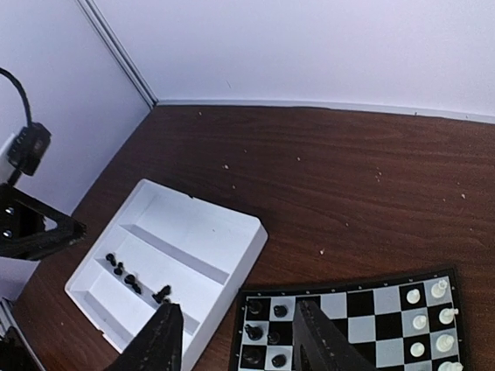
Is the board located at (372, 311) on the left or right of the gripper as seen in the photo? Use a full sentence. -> With respect to the fingers, the board located at (372, 311) is located on the right.
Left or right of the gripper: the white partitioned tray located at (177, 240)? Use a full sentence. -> Relative to the gripper, the white partitioned tray located at (177, 240) is on the left.
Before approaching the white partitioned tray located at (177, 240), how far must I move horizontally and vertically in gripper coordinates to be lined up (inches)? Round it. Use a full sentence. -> To line the gripper up with the white partitioned tray located at (177, 240) in its own frame, it should move 4 inches to the left and 9 inches down.
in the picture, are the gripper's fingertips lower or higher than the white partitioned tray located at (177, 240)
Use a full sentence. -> In the picture, the gripper's fingertips appear lower than the white partitioned tray located at (177, 240).
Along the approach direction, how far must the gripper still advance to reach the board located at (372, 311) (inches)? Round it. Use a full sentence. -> Ignoring sideways offset, the board located at (372, 311) is ahead of the fingertips along the tool axis by 5 inches.
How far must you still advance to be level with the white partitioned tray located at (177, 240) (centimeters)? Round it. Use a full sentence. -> The along-axis distance from the fingertips to the white partitioned tray located at (177, 240) works out to 32 centimeters.
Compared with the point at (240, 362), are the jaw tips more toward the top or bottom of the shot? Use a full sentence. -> The jaw tips are nearer the top of the shot than the point at (240, 362).
